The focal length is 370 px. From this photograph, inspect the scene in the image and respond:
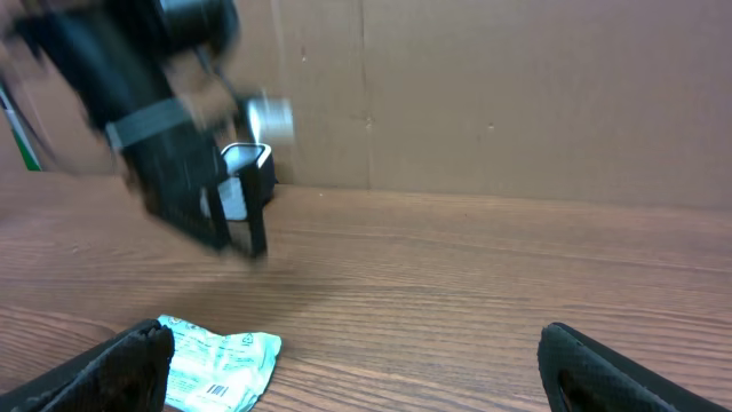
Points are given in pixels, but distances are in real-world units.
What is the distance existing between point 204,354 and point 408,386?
0.169m

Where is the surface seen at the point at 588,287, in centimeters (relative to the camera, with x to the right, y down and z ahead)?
(24.0, 8.8, 39.1)

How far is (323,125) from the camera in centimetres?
63.6

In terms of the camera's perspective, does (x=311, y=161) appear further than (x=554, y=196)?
Yes

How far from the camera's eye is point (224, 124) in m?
0.254

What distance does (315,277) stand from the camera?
43.2 cm

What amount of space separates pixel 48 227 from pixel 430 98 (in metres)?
0.634

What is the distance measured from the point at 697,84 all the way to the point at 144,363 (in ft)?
2.131

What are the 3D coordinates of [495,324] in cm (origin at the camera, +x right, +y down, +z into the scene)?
(12.6, 11.4, 35.1)

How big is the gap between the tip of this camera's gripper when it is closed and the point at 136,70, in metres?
0.243

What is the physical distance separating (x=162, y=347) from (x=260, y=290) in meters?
0.339

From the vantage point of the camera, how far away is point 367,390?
0.960 ft

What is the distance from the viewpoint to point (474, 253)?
462 millimetres

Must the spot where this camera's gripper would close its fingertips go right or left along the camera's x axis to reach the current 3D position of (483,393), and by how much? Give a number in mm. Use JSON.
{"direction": "right", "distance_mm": 94}

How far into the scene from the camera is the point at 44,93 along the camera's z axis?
794 millimetres

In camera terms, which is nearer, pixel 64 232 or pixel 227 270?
pixel 227 270

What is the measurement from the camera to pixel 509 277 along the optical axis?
413 mm

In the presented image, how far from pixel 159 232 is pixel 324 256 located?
0.266 metres

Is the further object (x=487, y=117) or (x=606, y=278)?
(x=487, y=117)

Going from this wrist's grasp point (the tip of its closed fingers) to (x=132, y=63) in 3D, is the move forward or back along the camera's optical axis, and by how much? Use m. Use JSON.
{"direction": "forward", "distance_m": 0.146}

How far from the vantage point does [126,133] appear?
0.242m

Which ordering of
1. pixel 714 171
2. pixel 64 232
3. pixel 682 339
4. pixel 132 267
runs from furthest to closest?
pixel 64 232 → pixel 714 171 → pixel 132 267 → pixel 682 339

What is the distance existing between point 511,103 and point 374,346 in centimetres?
40.4

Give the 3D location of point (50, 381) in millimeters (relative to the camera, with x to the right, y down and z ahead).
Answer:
(-54, 31, 63)

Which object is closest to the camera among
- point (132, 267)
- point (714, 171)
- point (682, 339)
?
point (682, 339)

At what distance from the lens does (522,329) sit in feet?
1.126

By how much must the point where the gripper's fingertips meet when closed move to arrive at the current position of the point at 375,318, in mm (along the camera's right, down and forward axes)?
(13, 78, 271)
